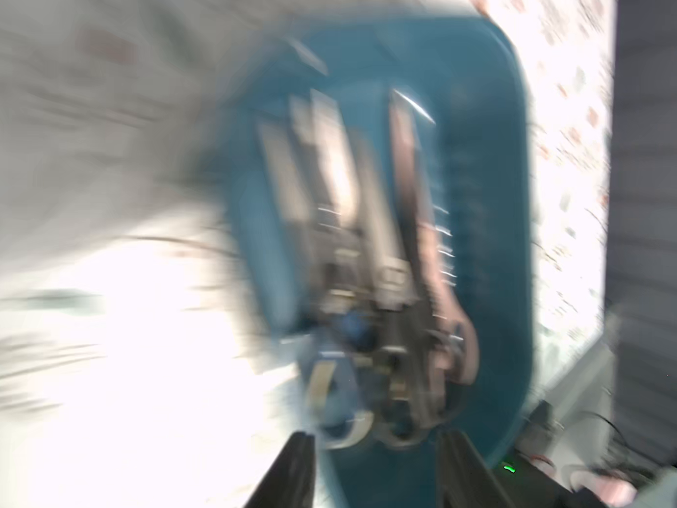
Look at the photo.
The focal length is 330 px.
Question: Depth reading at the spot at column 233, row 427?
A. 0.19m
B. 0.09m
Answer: A.

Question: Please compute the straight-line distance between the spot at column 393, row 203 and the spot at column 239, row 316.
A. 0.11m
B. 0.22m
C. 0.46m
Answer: A.

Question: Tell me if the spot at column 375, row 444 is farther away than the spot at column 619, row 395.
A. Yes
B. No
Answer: B.

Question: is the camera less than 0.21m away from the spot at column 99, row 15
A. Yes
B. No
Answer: A.

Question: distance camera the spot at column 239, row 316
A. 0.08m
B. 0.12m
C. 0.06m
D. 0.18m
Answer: D.

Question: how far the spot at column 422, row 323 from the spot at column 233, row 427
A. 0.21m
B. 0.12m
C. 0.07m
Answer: B.

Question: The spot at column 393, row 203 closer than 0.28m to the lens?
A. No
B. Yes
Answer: B.

